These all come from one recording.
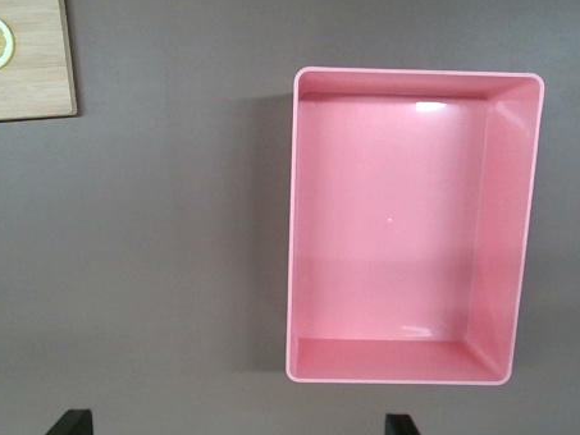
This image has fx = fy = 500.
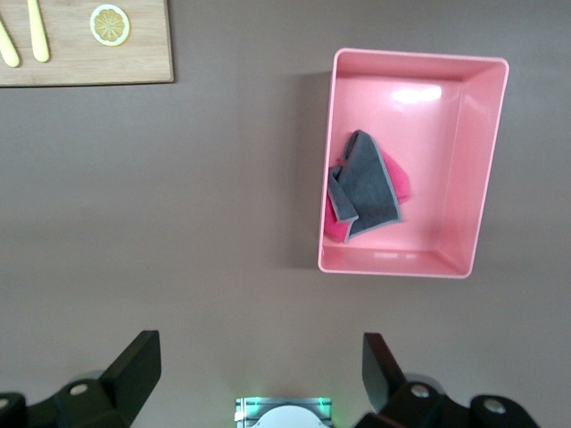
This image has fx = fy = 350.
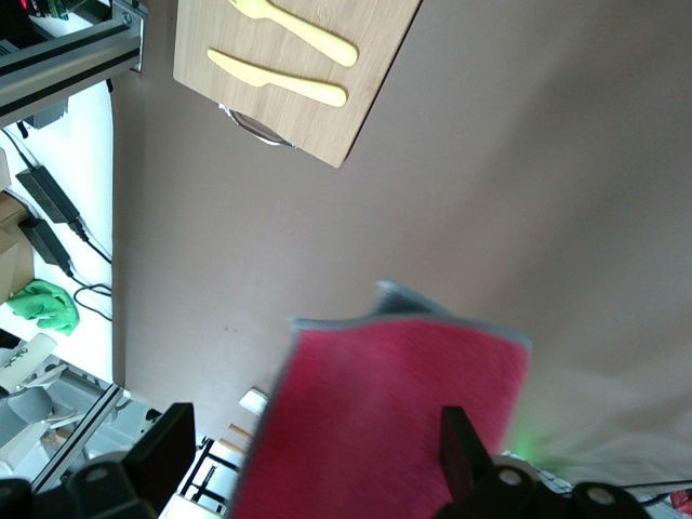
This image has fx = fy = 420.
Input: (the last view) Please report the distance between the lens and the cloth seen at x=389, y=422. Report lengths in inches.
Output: 6.3 inches
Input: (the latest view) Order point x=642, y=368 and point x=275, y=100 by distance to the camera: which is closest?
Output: Point x=275, y=100
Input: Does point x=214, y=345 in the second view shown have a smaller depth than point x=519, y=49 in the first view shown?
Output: No
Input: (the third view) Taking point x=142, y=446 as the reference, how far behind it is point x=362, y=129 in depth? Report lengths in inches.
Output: 15.2 inches
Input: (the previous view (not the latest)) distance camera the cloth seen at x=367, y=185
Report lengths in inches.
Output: 22.9 inches
